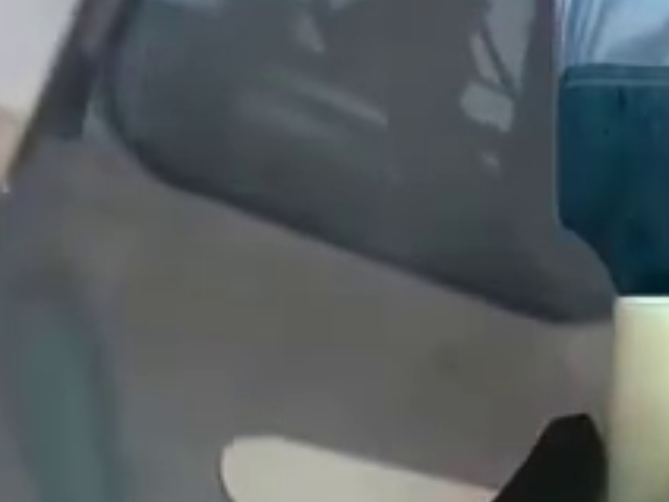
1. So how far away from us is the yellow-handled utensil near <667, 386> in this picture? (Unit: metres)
0.090 m.
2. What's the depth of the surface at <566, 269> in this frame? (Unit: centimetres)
21.8 cm.
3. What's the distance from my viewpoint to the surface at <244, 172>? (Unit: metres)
0.200 m.
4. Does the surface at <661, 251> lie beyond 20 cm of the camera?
No.
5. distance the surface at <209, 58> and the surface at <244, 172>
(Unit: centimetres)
2.3 cm.
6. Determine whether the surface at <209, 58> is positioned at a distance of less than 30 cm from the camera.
Yes.
